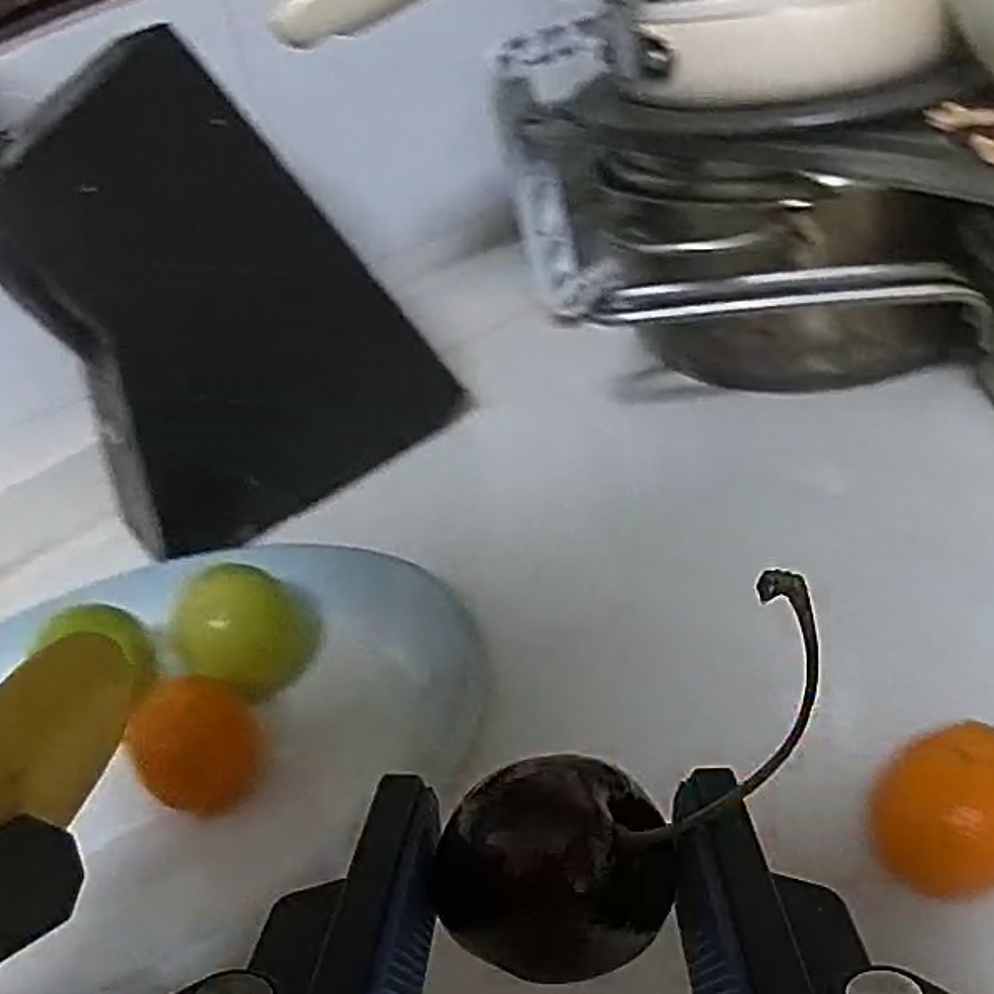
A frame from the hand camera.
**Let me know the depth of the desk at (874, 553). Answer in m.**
0.370 m

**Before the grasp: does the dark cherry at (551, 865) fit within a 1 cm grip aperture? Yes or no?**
no

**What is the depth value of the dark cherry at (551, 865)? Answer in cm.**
10.5 cm

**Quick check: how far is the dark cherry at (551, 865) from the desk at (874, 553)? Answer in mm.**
292 mm

